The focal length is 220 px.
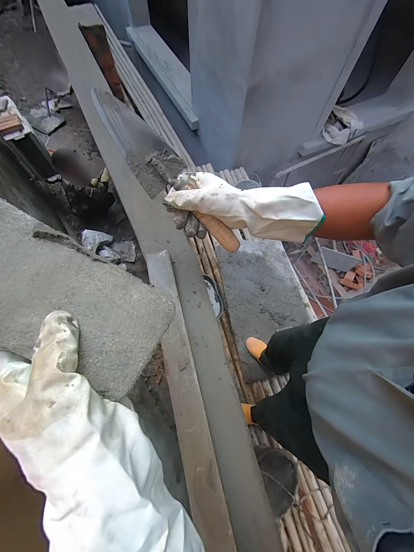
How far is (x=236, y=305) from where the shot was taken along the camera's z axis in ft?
4.67

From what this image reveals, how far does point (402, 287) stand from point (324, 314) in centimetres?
245.9

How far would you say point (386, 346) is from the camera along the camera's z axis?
0.752 feet

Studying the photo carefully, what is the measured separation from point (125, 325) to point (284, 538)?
5.197ft

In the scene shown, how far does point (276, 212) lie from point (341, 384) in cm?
25.6

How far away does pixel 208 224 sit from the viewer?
36.7 cm

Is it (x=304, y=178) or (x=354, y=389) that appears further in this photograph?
(x=304, y=178)

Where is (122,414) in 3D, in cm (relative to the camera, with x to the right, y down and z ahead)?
(-7.1, 11.7, 18.1)

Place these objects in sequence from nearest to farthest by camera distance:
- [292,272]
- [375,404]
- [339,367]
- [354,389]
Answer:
[375,404]
[354,389]
[339,367]
[292,272]

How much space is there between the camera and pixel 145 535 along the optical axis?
0.14 m

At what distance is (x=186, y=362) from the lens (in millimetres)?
383

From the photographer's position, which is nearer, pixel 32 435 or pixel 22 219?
pixel 32 435

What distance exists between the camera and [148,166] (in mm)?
366

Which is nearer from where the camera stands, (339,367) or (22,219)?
(22,219)

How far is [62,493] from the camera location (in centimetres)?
13.7

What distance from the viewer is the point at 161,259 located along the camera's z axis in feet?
1.50

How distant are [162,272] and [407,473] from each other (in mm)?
406

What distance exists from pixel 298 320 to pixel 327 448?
1.17m

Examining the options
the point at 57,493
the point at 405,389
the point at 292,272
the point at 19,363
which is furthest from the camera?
the point at 292,272

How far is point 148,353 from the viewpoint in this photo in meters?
0.20

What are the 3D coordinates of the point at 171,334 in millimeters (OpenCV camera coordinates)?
(-65, 109, 398)

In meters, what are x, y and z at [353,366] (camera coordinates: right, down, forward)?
(0.182, 0.113, 0.267)

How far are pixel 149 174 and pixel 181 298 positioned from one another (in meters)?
0.24
